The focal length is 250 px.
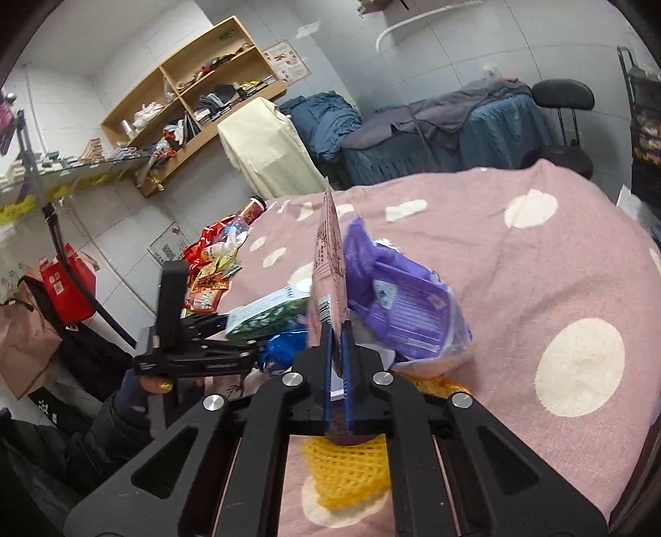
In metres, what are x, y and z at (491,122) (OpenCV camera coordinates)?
(0.528, -0.492, 0.639)

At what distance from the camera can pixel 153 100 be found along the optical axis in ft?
4.440

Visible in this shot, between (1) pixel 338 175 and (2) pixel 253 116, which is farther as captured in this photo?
(1) pixel 338 175

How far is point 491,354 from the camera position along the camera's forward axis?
0.161m

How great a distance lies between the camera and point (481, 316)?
183mm

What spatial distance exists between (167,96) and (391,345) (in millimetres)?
2262

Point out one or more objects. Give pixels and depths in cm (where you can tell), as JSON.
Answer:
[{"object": "flat pink snack wrapper", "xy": [329, 264]}, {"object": "purple bag", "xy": [405, 302], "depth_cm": 17.6}]

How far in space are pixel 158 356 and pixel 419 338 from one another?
0.222 meters

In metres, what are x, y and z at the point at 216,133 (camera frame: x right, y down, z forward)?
(-0.907, -1.018, 1.594)

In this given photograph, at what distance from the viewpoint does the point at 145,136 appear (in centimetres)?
145.8

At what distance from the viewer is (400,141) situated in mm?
934

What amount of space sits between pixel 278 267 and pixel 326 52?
289.2 cm

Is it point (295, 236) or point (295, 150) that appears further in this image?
point (295, 150)

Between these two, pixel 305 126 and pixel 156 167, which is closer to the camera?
pixel 156 167

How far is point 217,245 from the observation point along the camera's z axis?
0.836 metres

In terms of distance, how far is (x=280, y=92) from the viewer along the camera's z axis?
1.577m

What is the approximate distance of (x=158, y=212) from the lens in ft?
5.590

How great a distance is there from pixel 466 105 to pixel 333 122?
1.330m
